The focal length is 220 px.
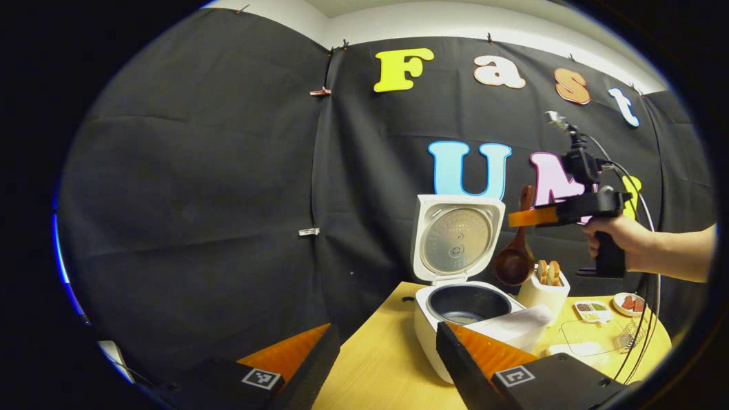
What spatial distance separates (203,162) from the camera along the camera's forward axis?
52.3 centimetres

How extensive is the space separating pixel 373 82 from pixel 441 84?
1.015 feet

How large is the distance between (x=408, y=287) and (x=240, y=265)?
0.67 m

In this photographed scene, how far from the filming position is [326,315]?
3.398 ft

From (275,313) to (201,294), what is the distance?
1.162 feet

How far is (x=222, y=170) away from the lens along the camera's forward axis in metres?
0.59

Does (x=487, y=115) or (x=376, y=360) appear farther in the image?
(x=487, y=115)

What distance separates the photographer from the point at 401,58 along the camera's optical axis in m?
0.84

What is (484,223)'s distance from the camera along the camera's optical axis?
498 millimetres

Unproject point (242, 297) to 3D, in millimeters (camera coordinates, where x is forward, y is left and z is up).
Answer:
(635, 443, -356)

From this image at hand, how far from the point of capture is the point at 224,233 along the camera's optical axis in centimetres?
60.4

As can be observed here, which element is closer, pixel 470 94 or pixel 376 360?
pixel 376 360

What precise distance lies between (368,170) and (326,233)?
38.4cm

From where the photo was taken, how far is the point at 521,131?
0.68 meters

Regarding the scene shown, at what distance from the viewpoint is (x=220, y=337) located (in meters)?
0.51

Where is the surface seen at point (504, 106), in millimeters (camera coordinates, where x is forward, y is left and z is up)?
(694, -562, 486)

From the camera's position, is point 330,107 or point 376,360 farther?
point 330,107
